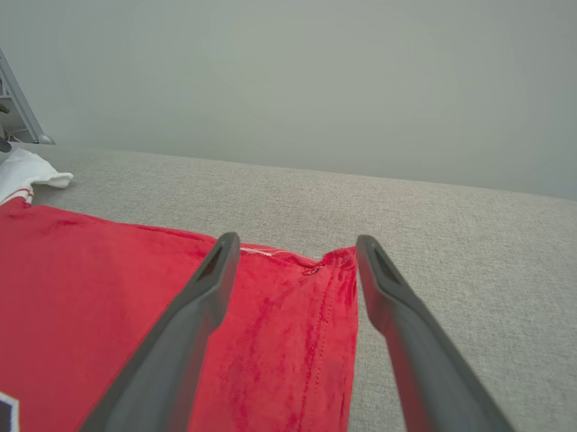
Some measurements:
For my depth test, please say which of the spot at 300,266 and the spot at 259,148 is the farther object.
The spot at 259,148.
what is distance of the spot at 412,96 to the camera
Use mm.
About 443 mm.
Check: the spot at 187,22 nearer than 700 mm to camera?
Yep.
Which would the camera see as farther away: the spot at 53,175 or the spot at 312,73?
The spot at 312,73.
